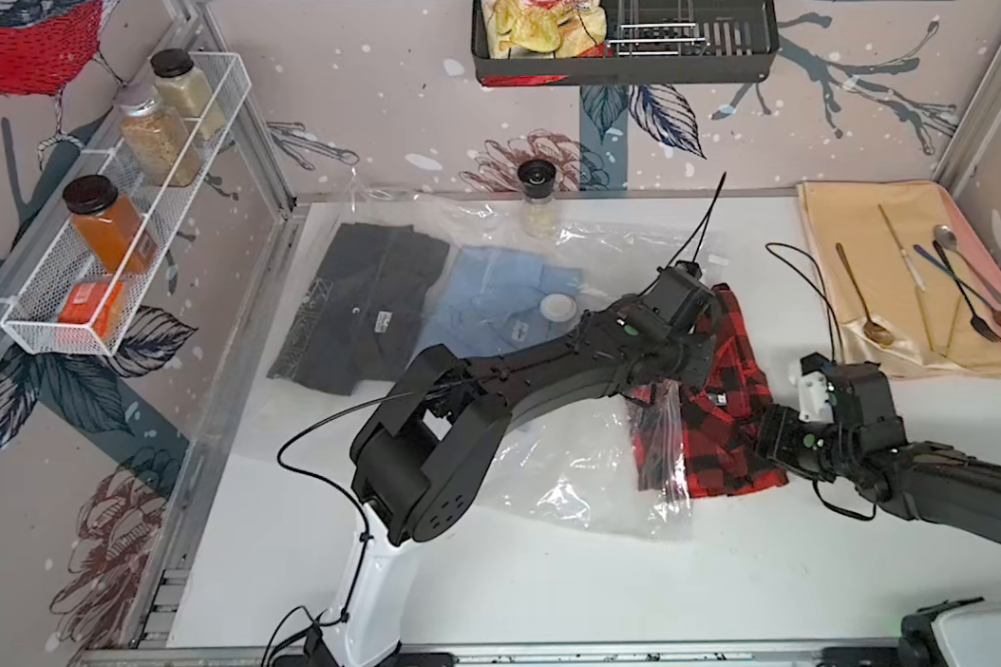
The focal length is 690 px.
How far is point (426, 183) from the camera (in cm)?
126.2
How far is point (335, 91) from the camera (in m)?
1.13
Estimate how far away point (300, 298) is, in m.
1.08
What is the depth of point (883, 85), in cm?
115.2
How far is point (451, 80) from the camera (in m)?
1.13
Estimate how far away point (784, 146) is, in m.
1.23
